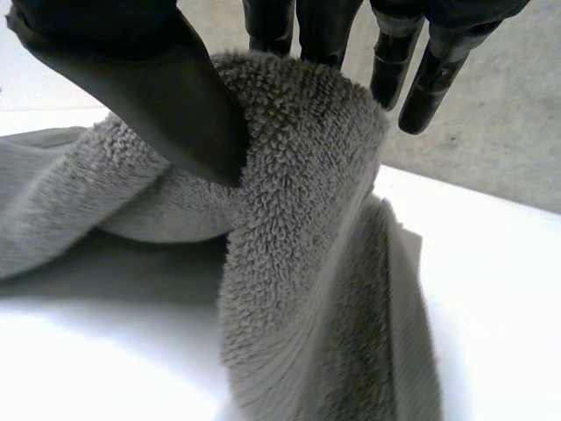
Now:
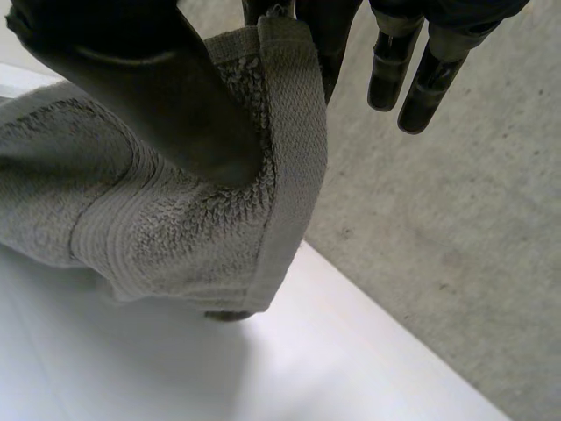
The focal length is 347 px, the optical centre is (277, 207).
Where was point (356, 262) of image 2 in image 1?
[476, 168]
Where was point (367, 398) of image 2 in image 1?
out of view
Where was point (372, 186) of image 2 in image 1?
[467, 76]
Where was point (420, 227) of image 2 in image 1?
[549, 95]
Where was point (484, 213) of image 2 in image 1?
out of view
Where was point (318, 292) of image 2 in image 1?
[460, 210]
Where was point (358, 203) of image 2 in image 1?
[455, 103]
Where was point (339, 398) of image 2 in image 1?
out of view
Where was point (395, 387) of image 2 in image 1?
out of view
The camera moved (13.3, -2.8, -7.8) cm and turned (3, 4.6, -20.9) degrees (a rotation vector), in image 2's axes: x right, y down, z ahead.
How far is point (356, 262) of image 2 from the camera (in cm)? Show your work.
In image 1: (476, 168)
Lens distortion: small
With the camera's turn undone = (476, 168) rotated by (-3, -4.6, 20.9) degrees = (439, 253)
Parallax in x = 439 - 356 = 83 px
Pixels from centre = 439 - 277 = 162 px
Depth = (focal length * move right - pixels from centre * move ahead) / parallax = (347 * 13.3 - 162 * (-7.8)) / 83 = (4615.1 - (-1263.6)) / 83 = 5878.7 / 83 = 70.8 cm
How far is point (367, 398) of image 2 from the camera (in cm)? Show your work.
In image 1: out of view, so can't triangulate
Estimated depth ~ 44.7 cm
